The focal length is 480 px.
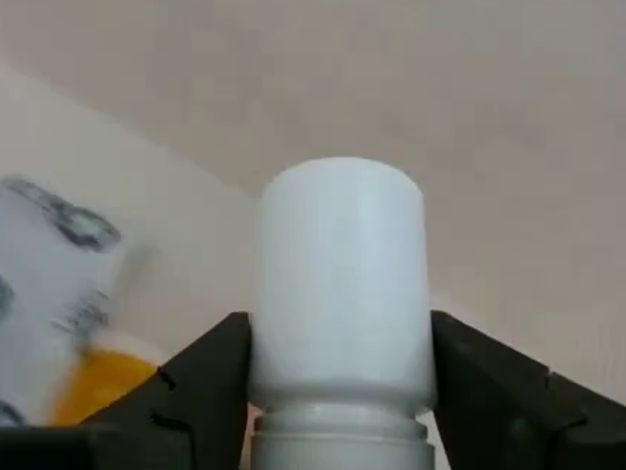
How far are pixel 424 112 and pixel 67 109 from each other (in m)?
0.207

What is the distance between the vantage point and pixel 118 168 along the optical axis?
227 mm

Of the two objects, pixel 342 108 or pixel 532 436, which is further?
pixel 342 108

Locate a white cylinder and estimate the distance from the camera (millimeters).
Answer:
(340, 290), 91 millimeters

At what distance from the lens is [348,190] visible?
10.2 centimetres

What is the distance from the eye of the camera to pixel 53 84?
228mm

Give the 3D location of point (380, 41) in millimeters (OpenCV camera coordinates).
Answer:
(42, -121, 303)

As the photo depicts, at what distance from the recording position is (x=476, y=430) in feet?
0.253

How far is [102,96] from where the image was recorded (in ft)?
0.773

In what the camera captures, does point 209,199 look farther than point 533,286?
No

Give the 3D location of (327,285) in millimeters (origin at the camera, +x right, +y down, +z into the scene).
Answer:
(3, 10, 92)

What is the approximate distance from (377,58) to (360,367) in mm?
256

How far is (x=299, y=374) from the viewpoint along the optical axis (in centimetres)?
8.5

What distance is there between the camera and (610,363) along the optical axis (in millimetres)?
301

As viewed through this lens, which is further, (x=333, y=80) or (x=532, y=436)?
(x=333, y=80)

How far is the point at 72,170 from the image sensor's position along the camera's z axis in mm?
218

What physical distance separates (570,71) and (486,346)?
0.324m

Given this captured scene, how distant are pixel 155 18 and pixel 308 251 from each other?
0.224 meters
